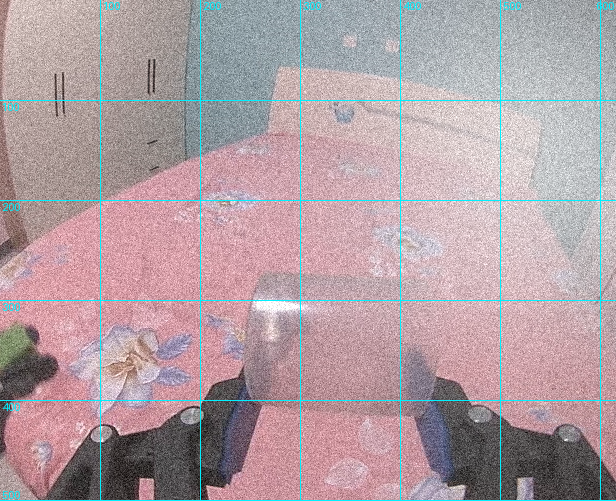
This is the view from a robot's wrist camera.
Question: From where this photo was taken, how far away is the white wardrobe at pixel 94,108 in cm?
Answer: 158 cm

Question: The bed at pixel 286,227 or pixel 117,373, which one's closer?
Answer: pixel 117,373

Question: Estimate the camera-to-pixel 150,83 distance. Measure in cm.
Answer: 194 cm

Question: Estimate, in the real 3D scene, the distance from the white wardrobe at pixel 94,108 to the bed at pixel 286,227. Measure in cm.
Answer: 173 cm

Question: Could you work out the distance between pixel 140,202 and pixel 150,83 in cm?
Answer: 155 cm

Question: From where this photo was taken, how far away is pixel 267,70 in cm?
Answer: 202 cm

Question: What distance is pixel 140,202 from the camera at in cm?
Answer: 101 cm

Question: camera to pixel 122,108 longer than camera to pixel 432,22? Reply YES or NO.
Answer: YES

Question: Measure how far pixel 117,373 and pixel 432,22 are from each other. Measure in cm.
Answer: 220 cm

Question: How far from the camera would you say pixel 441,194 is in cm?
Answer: 133 cm

